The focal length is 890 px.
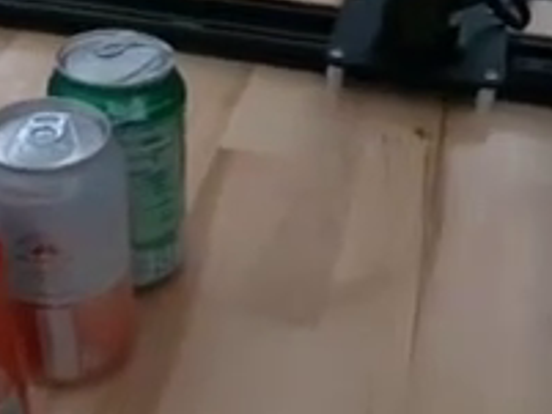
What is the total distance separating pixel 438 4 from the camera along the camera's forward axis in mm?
634

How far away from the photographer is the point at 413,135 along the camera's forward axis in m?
0.62

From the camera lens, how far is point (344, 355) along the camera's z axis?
44.4 centimetres

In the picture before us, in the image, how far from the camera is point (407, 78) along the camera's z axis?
2.133 ft

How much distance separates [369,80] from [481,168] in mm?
122

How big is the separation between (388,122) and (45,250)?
327 mm

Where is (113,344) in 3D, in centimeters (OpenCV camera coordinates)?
(-7.7, 6.5, 41.4)

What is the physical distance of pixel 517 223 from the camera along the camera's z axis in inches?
21.47

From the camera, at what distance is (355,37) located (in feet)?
2.18

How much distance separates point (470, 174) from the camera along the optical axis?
58.4 cm

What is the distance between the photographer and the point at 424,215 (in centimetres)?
54.5

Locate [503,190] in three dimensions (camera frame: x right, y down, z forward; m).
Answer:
(0.142, -0.008, 0.572)

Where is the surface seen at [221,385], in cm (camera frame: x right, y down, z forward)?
(-2.7, 8.6, 42.2)

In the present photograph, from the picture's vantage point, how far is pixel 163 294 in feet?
1.54
